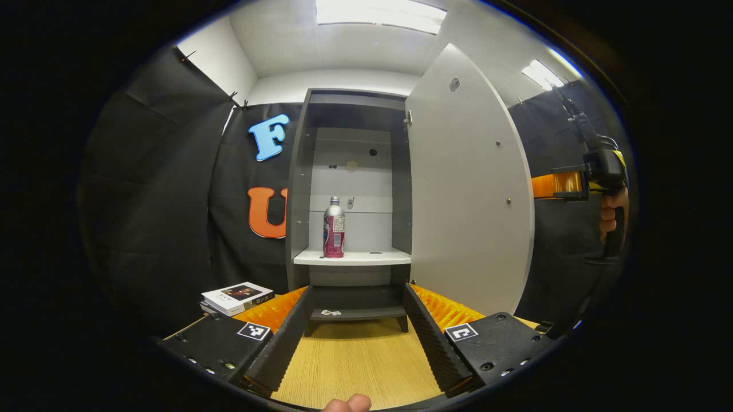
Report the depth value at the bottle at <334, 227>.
Around 50.2 cm
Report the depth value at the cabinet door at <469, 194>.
Around 27.5 cm
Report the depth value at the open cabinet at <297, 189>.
Around 51.3 cm
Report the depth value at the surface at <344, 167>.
Around 77.9 cm
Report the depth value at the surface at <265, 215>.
Around 84.1 cm
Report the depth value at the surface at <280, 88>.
Around 136.9 cm
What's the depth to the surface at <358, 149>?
Around 79.4 cm
